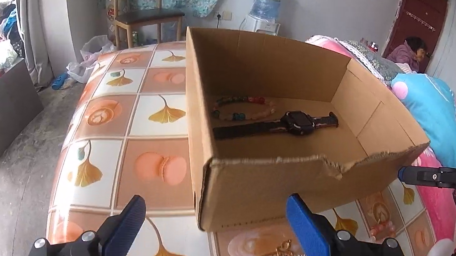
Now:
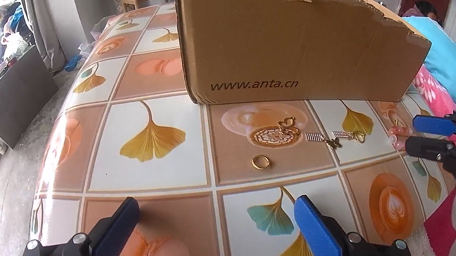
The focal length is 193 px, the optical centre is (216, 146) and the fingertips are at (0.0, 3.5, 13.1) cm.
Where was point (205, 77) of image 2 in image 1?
[218, 222]
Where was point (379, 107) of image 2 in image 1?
[366, 203]
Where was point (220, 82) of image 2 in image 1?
[230, 223]
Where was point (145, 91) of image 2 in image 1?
[150, 205]
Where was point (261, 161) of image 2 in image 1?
out of view
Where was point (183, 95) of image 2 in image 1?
[190, 217]
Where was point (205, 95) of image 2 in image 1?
[214, 229]
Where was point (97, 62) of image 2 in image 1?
[88, 140]
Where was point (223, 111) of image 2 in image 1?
[229, 239]
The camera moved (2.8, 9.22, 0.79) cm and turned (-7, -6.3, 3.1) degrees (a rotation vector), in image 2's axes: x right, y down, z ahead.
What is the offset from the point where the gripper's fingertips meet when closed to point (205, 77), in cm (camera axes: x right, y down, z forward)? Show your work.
In image 1: (218, 222)
Lens distortion: small
With the camera's turn undone = (218, 222) rotated by (7, 6.3, -3.1) degrees = (242, 196)
Disparity in y = 196 - 77 = 119 px
Pixels from centre = 196 - 146 = 50 px
Depth = (focal length * move down - pixels from centre * move ahead) / disparity = (193 * 9.22 - 50 * 0.79) / 119 = (1779.46 - 39.5) / 119 = 1739.96 / 119 = 14.6 cm
Right of the camera: about -0.9 cm
Down from the camera: about -5.5 cm
From the fingertips = (right, down, depth) - fingertips = (-0.9, -5.5, 14.6) - (0.0, 3.5, 13.1) = (-0.9, -9.0, 1.5) cm
Between the fingers? no
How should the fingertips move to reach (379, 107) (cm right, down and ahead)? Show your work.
In image 1: (366, 203)
Lens distortion: too large to triangulate
Estimated depth: about 17.2 cm
Right of the camera: about 20.2 cm
Down from the camera: about -4.9 cm
From the fingertips = (right, down, depth) - fingertips = (20.2, -4.9, 17.2) - (0.0, 3.5, 13.1) = (20.2, -8.4, 4.1) cm
Between the fingers? no
